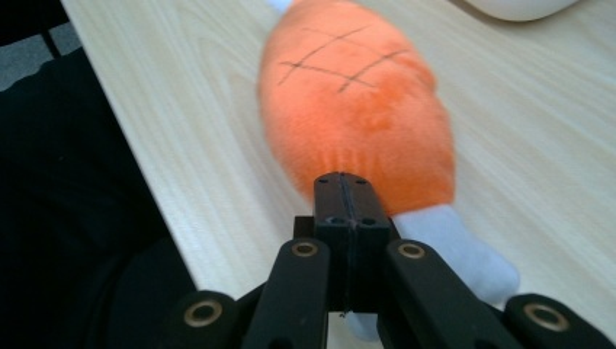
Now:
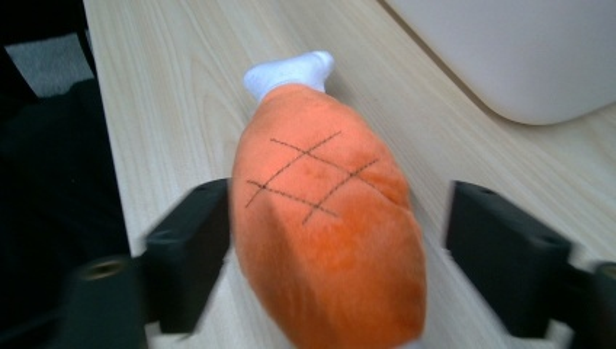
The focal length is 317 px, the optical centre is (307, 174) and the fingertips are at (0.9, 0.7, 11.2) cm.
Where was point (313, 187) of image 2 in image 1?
[348, 64]
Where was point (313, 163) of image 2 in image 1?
[346, 45]
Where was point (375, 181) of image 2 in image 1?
[408, 65]
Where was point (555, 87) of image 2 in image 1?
out of view
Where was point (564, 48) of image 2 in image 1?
out of view
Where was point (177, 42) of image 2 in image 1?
out of view
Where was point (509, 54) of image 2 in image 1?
out of view
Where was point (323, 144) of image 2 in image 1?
[355, 32]
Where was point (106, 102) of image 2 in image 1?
[93, 57]
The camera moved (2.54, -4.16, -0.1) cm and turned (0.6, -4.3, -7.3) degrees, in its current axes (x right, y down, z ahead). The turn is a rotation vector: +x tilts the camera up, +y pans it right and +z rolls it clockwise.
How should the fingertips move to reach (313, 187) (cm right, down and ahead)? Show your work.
In image 1: (348, 64)
Lens distortion: small
Without the rotation = (348, 64) rotated by (-0.6, 4.3, 7.3) degrees = (386, 74)
Shift in y = 74 − 187 = -113 px
Pixels from centre = 74 − 174 = -100 px
Depth = (focal length × move down − pixels from centre × move ahead) ÷ shift = (317 × (-4.16) − (-100) × (-0.1)) ÷ (-113) = (-1318.72 − 10) ÷ (-113) = -1328.72 ÷ (-113) = 11.8 cm
Right of the camera = (x − centre x) × depth ÷ focal length = (313 − 307) × 11.8 ÷ 317 = 0.2 cm
Down from the camera = (y − centre y) × depth ÷ focal length = (187 − 174) × 11.8 ÷ 317 = 0.5 cm
Offset = (right, down, depth) − fingertips = (0.2, 0.5, 11.8) − (0.9, 0.7, 11.2) = (-0.7, -0.2, 0.6) cm
Between the fingers? maybe
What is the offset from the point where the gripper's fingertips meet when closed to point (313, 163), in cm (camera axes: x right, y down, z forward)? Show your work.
In image 1: (346, 45)
Lens distortion: small
Without the rotation = (346, 45) rotated by (-0.6, 4.3, 7.3) degrees = (386, 55)
Shift in y = 55 − 163 = -108 px
Pixels from centre = 55 − 174 = -119 px
Depth = (focal length × move down − pixels from centre × move ahead) ÷ shift = (317 × (-4.16) − (-119) × (-0.1)) ÷ (-108) = (-1318.72 − 11.9) ÷ (-108) = -1330.62 ÷ (-108) = 12.3 cm
Right of the camera = (x − centre x) × depth ÷ focal length = (313 − 307) × 12.3 ÷ 317 = 0.2 cm
Down from the camera = (y − centre y) × depth ÷ focal length = (163 − 174) × 12.3 ÷ 317 = -0.4 cm
Offset = (right, down, depth) − fingertips = (0.2, -0.4, 12.3) − (0.9, 0.7, 11.2) = (-0.7, -1.1, 1.1) cm
Between the fingers? maybe
